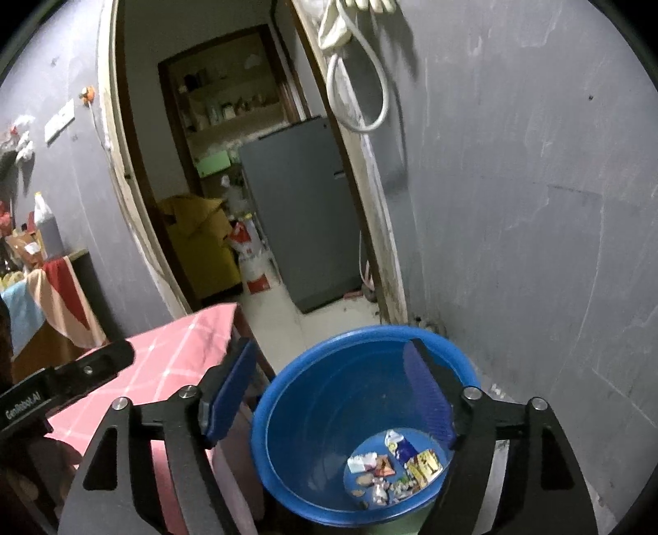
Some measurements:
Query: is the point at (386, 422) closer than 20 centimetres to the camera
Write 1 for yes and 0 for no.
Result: 0
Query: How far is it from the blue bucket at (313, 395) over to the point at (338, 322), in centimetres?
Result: 77.4 centimetres
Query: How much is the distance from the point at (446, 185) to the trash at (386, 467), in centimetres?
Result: 63.9 centimetres
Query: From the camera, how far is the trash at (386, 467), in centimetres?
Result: 35.9 centimetres
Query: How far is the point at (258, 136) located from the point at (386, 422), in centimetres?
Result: 196.0 centimetres
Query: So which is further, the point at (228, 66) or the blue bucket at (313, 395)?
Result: The point at (228, 66)
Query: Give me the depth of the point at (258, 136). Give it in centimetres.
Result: 169.1 centimetres
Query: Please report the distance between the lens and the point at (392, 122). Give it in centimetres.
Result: 63.9 centimetres
